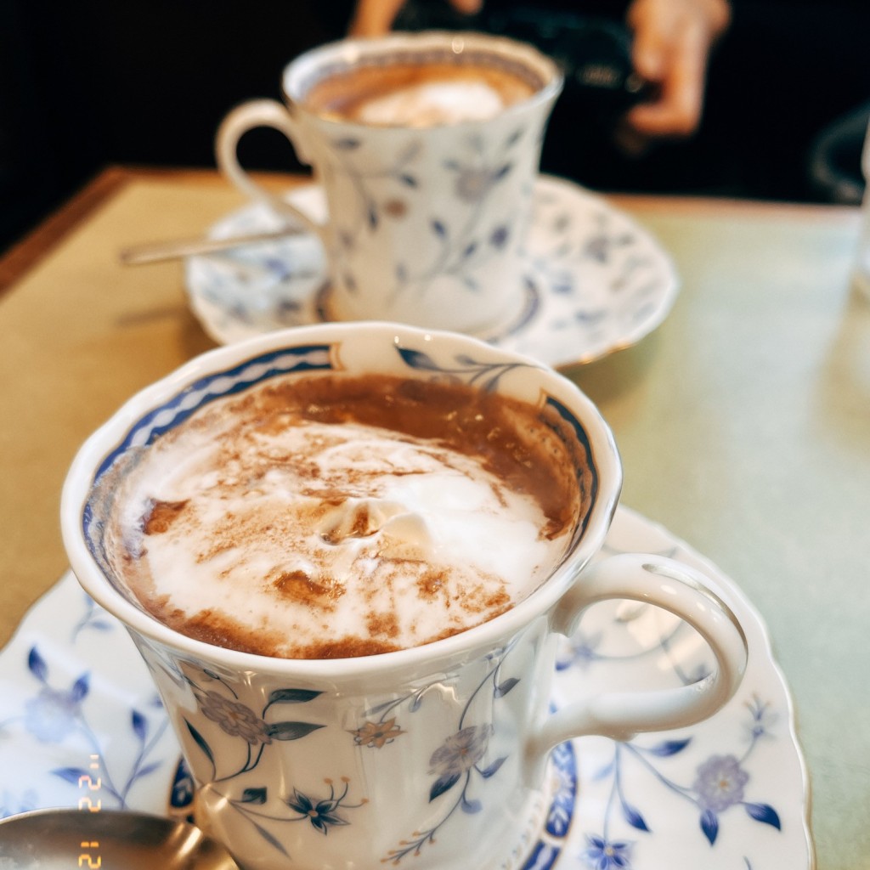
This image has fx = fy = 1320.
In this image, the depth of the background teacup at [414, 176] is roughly 32.6 centimeters.
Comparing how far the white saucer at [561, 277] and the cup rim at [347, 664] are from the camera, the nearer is the cup rim.
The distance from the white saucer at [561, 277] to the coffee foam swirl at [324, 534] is 16.9 centimeters.
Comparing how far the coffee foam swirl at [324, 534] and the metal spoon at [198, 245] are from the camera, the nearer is the coffee foam swirl.
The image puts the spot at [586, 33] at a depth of 44.4 centimeters.
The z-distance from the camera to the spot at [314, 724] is 21.7 centimeters.
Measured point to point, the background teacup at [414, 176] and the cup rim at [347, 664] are 15.5 centimeters apart.
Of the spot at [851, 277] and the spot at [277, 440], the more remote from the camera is the spot at [851, 277].
